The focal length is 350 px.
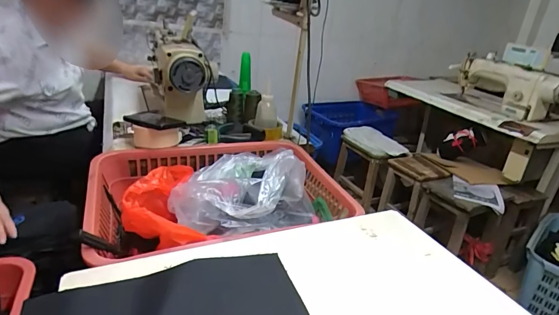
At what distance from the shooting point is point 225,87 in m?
1.573

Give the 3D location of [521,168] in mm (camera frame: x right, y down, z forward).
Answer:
(1032, 45, 1478)

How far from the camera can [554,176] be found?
153.1 centimetres

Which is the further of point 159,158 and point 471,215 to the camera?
point 471,215

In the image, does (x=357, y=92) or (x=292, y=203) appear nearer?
(x=292, y=203)

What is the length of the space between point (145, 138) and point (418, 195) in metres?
1.198

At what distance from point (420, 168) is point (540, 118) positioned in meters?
0.530

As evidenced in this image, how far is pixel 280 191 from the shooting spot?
1.892 feet

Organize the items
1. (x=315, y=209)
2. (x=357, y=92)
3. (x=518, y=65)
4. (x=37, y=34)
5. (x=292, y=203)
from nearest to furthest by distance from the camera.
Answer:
(x=292, y=203)
(x=315, y=209)
(x=37, y=34)
(x=518, y=65)
(x=357, y=92)

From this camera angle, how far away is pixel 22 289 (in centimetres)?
58.1

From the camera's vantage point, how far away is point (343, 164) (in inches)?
83.81

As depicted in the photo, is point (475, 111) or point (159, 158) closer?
point (159, 158)

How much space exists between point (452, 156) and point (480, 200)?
405 millimetres

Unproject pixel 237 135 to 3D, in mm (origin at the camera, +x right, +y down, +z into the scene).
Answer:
(-112, -59, 962)

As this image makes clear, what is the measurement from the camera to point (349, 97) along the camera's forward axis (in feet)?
8.308

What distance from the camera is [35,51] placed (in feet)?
3.398

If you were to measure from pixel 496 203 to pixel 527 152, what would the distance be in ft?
0.848

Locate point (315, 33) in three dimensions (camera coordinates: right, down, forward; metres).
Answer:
(0.086, -0.297, 0.848)

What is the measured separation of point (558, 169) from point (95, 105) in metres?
1.952

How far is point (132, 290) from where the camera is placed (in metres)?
0.438

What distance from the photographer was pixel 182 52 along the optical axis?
0.945 metres

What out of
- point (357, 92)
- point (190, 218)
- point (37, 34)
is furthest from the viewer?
point (357, 92)

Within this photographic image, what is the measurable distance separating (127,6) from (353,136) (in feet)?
4.344
